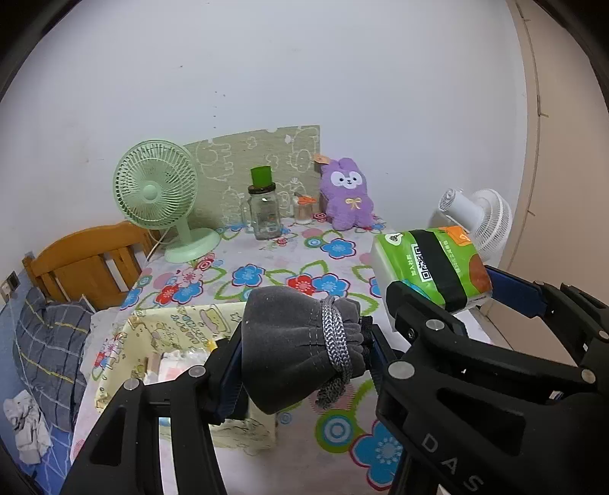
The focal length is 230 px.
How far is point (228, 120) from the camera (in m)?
0.543
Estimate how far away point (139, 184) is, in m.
0.381
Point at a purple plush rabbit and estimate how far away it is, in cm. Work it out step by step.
Position in the image: (346, 194)
Endpoints: (321, 195), (367, 193)
Span in pixels = √((367 − 321)² + (195 − 193)²) = 46 px
Real span ≈ 12.9 cm
Depth = focal length × real span / span in pixels = 230 × 12.9 / 46 = 64.5 cm
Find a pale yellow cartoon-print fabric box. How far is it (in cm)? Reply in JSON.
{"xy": [160, 327], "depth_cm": 27.4}
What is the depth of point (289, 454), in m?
0.198
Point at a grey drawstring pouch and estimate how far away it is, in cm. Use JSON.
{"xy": [293, 342], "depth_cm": 8.8}
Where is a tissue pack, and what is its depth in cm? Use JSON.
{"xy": [430, 266], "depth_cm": 12.2}
